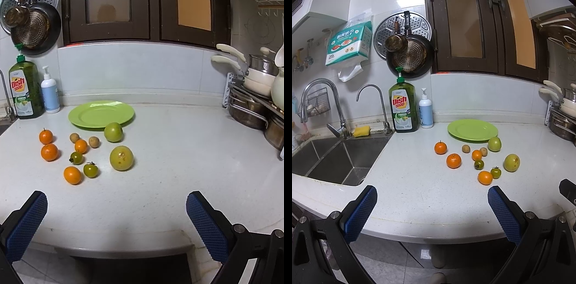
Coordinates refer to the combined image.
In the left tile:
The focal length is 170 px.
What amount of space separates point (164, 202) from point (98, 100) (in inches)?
20.04

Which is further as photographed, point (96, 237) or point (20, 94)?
point (20, 94)

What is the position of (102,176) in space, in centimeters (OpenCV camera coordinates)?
(-7.8, 6.9, 32.7)

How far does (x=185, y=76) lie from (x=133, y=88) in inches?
8.88

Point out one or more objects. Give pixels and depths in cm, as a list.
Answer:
- green plate (101, 116): 55.1 cm
- counter (169, 145): 43.6 cm
- green apple (113, 132): 40.9 cm
- spotted yellow-green fruit (121, 158): 32.1 cm
- small orange (81, 146): 37.0 cm

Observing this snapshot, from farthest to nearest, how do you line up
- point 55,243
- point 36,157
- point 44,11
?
point 44,11 > point 36,157 > point 55,243

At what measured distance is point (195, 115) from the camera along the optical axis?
0.61 meters

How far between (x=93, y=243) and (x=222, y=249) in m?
0.20

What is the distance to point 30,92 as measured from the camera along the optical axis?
48.9 cm

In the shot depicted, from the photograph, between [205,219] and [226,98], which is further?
[226,98]

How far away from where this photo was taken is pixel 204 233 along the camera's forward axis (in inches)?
3.30

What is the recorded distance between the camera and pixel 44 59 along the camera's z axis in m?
0.54

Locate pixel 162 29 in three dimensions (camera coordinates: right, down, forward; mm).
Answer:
(104, -466, 590)

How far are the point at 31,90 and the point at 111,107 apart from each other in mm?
311

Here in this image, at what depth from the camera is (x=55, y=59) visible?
545mm

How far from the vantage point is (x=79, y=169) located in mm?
336

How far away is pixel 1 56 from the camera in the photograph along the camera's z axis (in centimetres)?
47.3

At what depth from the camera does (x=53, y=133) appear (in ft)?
1.49
